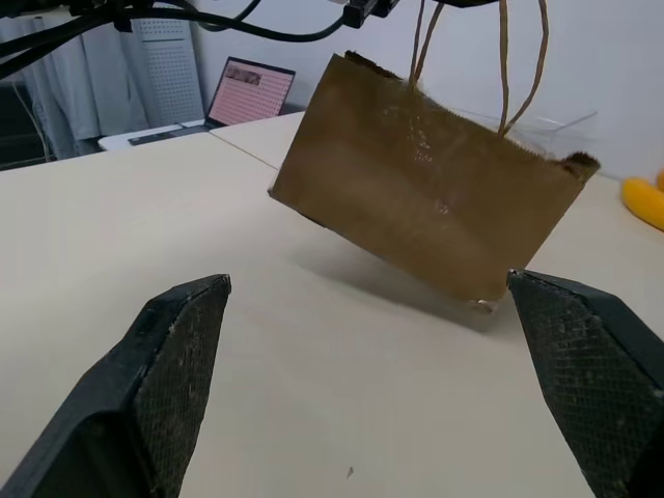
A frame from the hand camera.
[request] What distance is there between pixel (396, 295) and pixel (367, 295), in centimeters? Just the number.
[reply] 2.6
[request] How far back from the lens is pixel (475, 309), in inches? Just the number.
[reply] 14.0
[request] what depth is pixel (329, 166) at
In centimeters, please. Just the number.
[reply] 33.0
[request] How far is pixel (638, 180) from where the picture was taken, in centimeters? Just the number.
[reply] 55.4
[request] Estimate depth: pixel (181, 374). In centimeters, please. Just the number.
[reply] 7.2
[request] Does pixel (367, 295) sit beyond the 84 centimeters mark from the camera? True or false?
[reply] false
